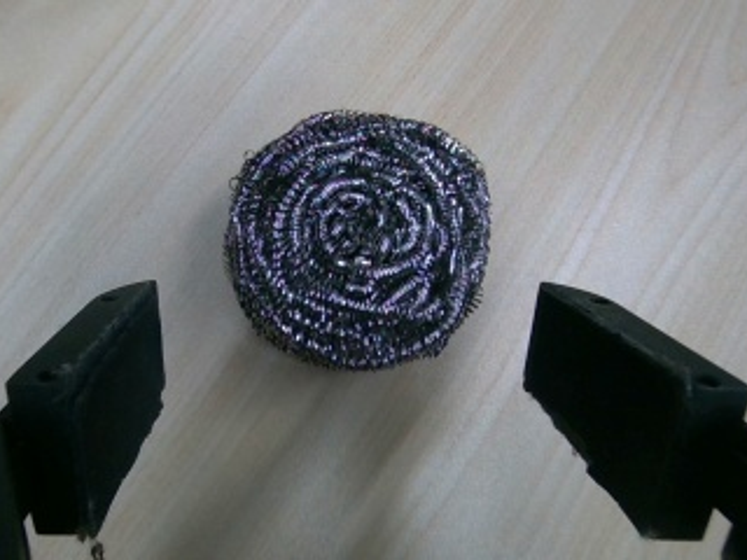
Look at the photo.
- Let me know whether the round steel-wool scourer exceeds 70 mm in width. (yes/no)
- no
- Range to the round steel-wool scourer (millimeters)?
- approx. 100 mm
